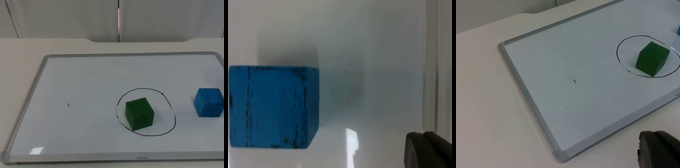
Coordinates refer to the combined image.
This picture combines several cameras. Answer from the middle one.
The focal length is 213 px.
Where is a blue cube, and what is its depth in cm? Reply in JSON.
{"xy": [274, 106], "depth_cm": 13.9}
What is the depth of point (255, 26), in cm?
19.1
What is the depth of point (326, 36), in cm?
18.6
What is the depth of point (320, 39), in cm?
18.7
